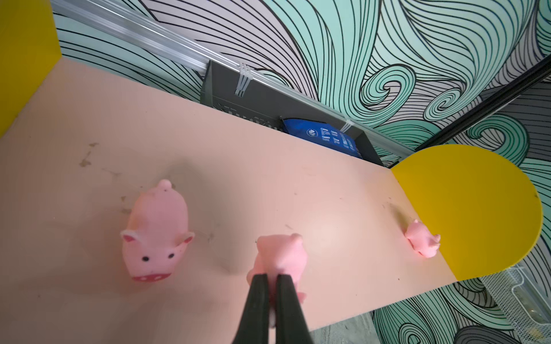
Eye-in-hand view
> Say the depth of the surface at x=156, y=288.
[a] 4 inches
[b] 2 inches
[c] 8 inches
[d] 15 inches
a
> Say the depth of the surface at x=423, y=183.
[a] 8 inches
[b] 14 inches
b
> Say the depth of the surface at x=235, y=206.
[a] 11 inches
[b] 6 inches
b
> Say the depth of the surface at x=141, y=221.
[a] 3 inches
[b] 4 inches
b
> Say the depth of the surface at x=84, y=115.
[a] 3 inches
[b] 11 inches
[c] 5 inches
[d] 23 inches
c
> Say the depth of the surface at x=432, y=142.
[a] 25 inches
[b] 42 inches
a
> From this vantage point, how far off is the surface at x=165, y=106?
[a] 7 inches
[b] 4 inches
a
